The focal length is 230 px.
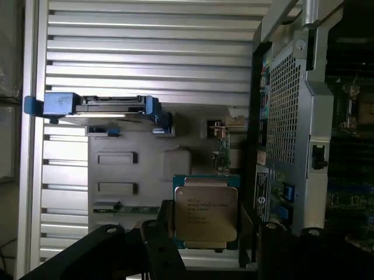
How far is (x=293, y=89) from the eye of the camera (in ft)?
0.72

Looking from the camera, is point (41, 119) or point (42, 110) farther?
point (41, 119)

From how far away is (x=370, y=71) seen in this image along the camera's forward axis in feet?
1.07

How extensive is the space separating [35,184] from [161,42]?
302mm

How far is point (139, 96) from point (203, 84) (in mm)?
174

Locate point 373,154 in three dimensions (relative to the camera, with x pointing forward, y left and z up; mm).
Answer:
(328, -270, -17)

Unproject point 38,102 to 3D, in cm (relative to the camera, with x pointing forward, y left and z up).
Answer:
(20.3, 13.2, 3.6)

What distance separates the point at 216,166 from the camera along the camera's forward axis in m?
0.30

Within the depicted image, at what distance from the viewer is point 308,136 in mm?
186

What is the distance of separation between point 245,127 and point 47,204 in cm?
33.7

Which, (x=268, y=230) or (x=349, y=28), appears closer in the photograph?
(x=268, y=230)

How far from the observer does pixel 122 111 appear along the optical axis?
8.05 inches

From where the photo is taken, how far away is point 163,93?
1.173ft

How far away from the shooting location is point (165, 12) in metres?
0.35

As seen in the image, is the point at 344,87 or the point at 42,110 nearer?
the point at 42,110

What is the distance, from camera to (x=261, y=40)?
291 mm

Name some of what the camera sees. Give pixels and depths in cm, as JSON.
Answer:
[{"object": "cpu", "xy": [206, 213], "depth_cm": 13.9}, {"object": "holder", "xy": [135, 175], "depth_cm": 35.3}, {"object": "hard drive", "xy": [100, 104], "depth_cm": 20.5}]

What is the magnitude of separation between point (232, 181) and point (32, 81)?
0.38 metres
